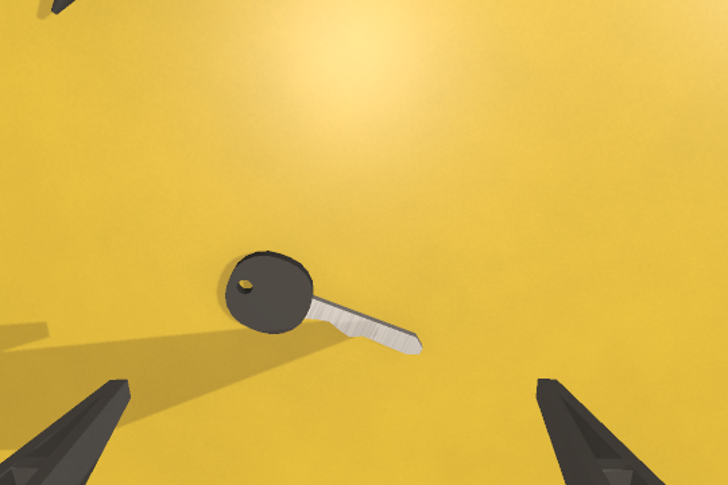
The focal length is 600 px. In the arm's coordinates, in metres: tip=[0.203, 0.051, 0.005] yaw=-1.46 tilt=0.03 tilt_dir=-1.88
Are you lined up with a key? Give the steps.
Key: at (295, 302)
Going straight down, the gripper lands at: (336, 298)
Error right in the image ≈ -0.011 m
Error up in the image ≈ 0.001 m
Image right, in the arm's axes = (cos(yaw), sin(yaw)) = (cos(-1.46), sin(-1.46)) = (0.111, -0.994)
Image up, in the arm's axes = (-sin(yaw), cos(yaw)) = (0.994, 0.111)
Move = error right * image right + error up * image up = -0.011 * (0.111, -0.994) + 0.001 * (0.994, 0.111) = (0.000, 0.011) m
Goal = tip + move = (0.203, 0.051) + (0.000, 0.011) = (0.203, 0.062) m
Length of the move = sqrt(0.000^2 + 0.011^2) = 0.011 m
Lined up (within 0.02 m)? 0.011 < 0.02, so yes
